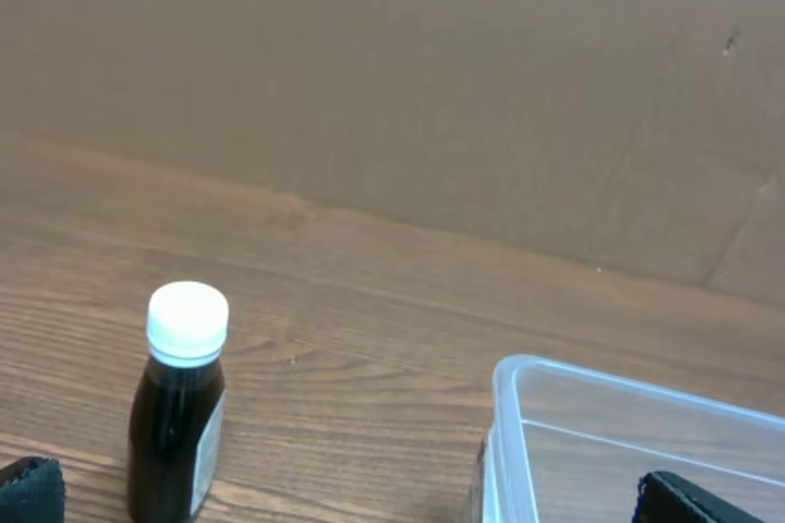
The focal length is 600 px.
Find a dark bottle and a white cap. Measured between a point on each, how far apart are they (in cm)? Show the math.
Dark bottle: pixel (174, 430), depth ≈ 23.1 cm
White cap: pixel (187, 304), depth ≈ 22.4 cm
Gap across the image ≈ 4.9 cm
Depth gap = 23.1 - 22.4 = 0.7 cm
Straight-line distance = √(gap across the image² + depth gap²) = √(4.9² + 0.7²) = 4.9 cm
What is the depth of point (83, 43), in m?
0.55
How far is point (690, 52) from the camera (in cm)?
51.9
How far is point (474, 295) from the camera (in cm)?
51.3
